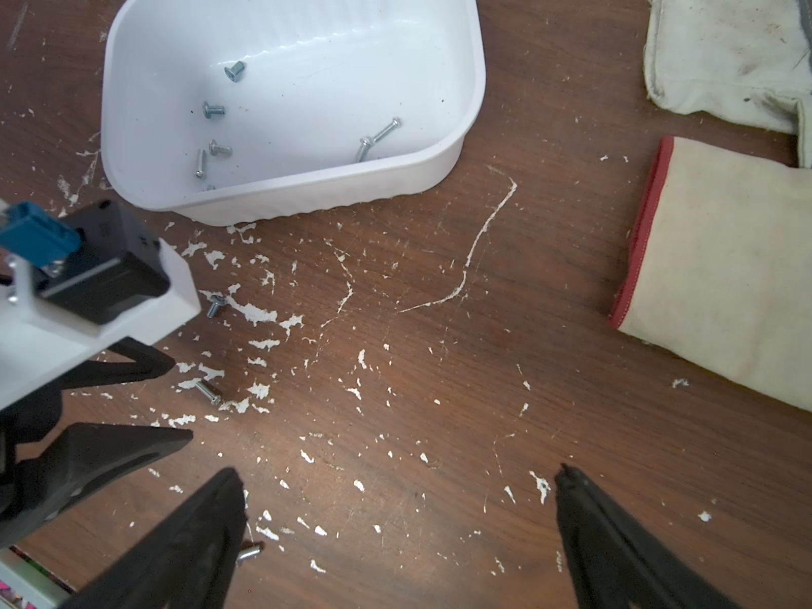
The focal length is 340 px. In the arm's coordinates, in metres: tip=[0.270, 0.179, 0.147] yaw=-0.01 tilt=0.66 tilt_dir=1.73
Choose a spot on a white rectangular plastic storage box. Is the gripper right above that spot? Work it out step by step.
White rectangular plastic storage box: at (327, 197)
Where the gripper would land: (423, 417)
Offset right in the image ≈ -0.061 m
Offset up in the image ≈ 0.134 m
Image right, in the arm's axes = (cos(yaw), sin(yaw)) = (cos(-0.01), sin(-0.01)) = (1.000, -0.010)
Image up, in the arm's axes = (-sin(yaw), cos(yaw)) = (0.010, 1.000)
Move = offset right × image right + offset up × image up = -0.061 × (1.000, -0.010) + 0.134 × (0.010, 1.000) = (-0.060, 0.135) m
New position = tip + move = (0.270, 0.179) + (-0.060, 0.135) = (0.210, 0.314) m
Length of the move = √((-0.060)² + 0.135²) = 0.148 m
Lined up (within 0.02 m)? 0.148 ≥ 0.02, so no
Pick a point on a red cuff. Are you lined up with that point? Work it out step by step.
Red cuff: at (750, 295)
Where the gripper would land: (423, 417)
Offset right in the image ≈ 0.192 m
Offset up in the image ≈ 0.072 m
Image right, in the arm's axes = (cos(yaw), sin(yaw)) = (cos(-0.01), sin(-0.01)) = (1.000, -0.010)
Image up, in the arm's axes = (-sin(yaw), cos(yaw)) = (0.010, 1.000)
Move = offset right × image right + offset up × image up = 0.192 × (1.000, -0.010) + 0.072 × (0.010, 1.000) = (0.193, 0.070) m
New position = tip + move = (0.270, 0.179) + (0.193, 0.070) = (0.463, 0.249) m
Length of the move = √(0.193² + 0.070²) = 0.205 m
Lined up (within 0.02 m)? 0.205 ≥ 0.02, so no
